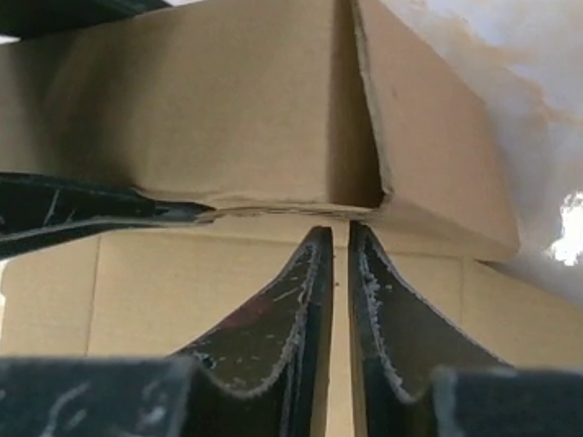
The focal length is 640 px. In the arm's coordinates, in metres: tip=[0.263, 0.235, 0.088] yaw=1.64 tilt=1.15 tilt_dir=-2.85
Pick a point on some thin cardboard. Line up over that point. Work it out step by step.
Thin cardboard: pixel (286, 98)
Going straight down, the gripper lands at: (435, 257)
Error right in the image ≈ -0.002 m
Error up in the image ≈ 0.028 m
Image right, in the arm's axes = (cos(yaw), sin(yaw)) = (cos(1.64), sin(1.64)) = (-0.069, 0.998)
Image up, in the arm's axes = (-sin(yaw), cos(yaw)) = (-0.998, -0.069)
Move = error right × image right + error up × image up = -0.002 × (-0.069, 0.998) + 0.028 × (-0.998, -0.069) = (-0.028, -0.004) m
New position = tip + move = (0.263, 0.235) + (-0.028, -0.004) = (0.235, 0.231) m
Distance to move = √((-0.028)² + (-0.004)²) = 0.028 m
Already lined up (within 0.02 m)? 0.028 ≥ 0.02, so no
